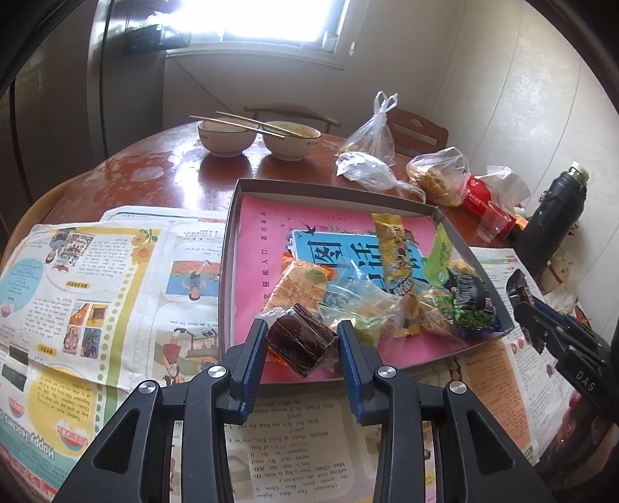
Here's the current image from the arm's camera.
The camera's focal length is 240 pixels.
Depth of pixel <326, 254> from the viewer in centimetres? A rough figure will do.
25 cm.

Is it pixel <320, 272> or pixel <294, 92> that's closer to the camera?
That would be pixel <320, 272>.

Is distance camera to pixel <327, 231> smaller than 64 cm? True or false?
True.

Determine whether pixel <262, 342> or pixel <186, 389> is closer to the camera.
Pixel <186, 389>.

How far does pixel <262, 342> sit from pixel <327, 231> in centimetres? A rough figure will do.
roughly 19 cm

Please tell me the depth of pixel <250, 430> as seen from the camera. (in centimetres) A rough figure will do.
Pixel <250, 430> sits about 13 cm away.

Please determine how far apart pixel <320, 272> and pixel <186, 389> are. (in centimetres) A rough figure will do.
Roughly 14 cm.

